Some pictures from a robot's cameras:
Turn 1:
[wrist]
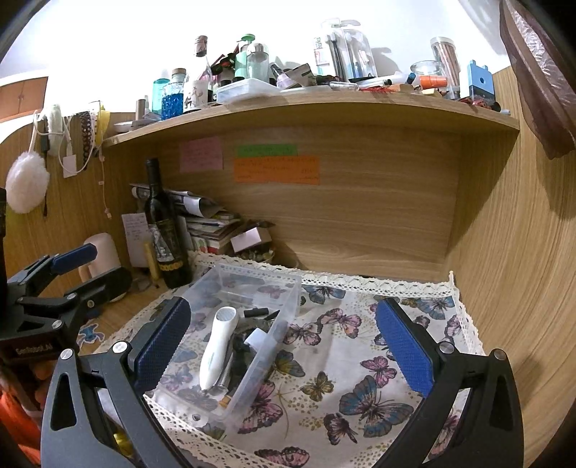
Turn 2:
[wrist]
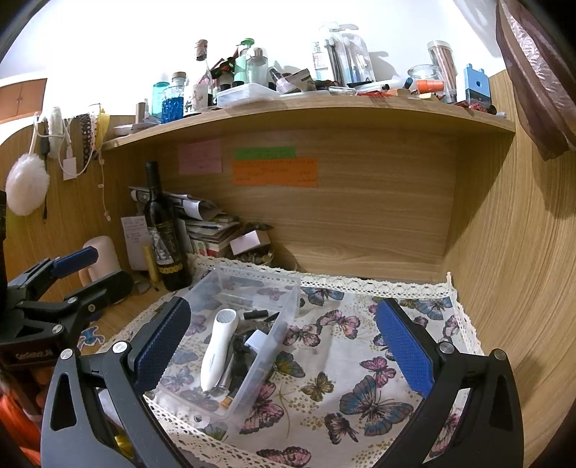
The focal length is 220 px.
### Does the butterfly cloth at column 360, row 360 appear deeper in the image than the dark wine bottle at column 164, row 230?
Nope.

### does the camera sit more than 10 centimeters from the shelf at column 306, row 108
Yep.

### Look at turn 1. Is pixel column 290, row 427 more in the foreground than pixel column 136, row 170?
Yep.

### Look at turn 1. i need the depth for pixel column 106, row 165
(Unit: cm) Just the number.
38.5

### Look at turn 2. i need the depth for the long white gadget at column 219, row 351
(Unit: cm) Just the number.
27.0

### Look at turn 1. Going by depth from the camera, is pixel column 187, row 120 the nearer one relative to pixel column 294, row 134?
Yep.

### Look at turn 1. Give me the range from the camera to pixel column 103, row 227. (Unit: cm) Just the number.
40.8

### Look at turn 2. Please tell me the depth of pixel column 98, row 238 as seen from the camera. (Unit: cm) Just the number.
37.0

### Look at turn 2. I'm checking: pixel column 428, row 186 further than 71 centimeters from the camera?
Nope.

